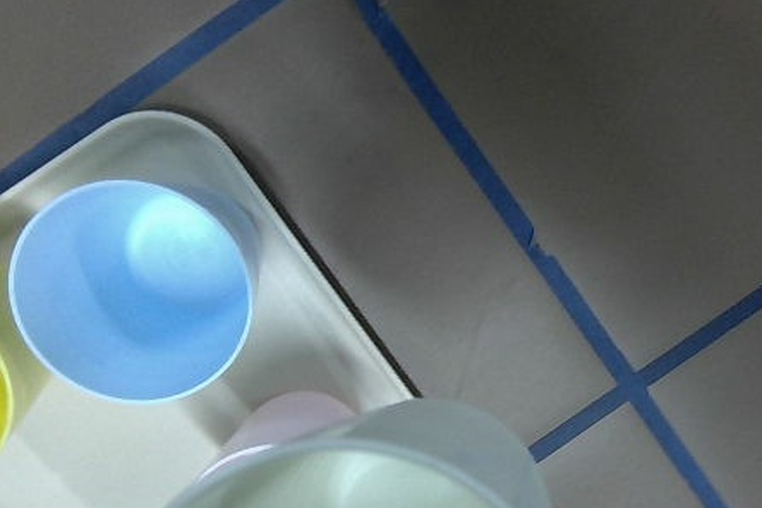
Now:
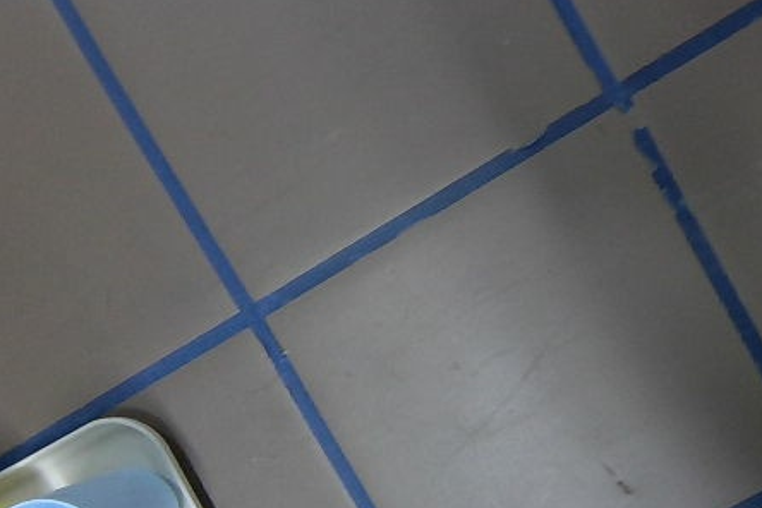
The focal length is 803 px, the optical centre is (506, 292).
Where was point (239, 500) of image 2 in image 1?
[336, 222]
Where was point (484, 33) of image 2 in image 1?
out of view
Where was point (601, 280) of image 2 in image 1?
out of view
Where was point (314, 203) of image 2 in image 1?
out of view
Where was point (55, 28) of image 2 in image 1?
out of view
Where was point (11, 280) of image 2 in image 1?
out of view
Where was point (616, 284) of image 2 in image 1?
out of view
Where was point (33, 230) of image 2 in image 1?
out of view
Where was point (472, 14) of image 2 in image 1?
out of view
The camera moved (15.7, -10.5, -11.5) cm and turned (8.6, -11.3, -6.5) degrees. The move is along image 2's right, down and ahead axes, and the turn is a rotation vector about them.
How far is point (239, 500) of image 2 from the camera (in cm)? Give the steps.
Same point in image 1: (336, 222)
Lens distortion: small
Without the rotation = (336, 222) rotated by (-8.6, 11.3, 6.5) degrees = (499, 334)
Parallax in x = 499 - 239 = 260 px
Pixels from centre = 499 - 506 = -7 px
Depth = (focal length * move right - pixels from centre * move ahead) / parallax = (803 * 15.7 - (-7) * (-11.5)) / 260 = (12607.1 - 80.5) / 260 = 12526.6 / 260 = 48.2 cm
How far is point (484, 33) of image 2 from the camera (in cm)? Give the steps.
Same point in image 1: out of view, so can't triangulate
Estimated depth ≈ 43.0 cm
